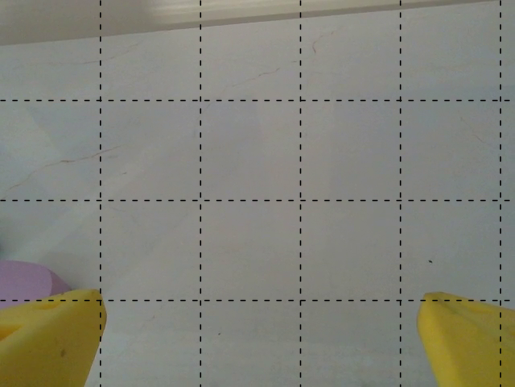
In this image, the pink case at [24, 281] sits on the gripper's left.
